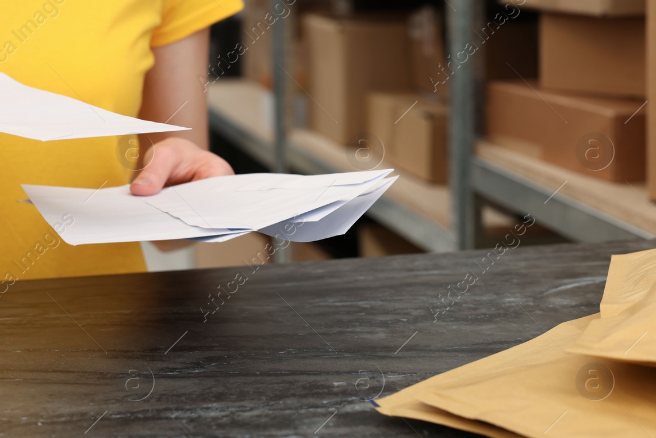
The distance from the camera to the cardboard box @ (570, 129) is 79.7in.
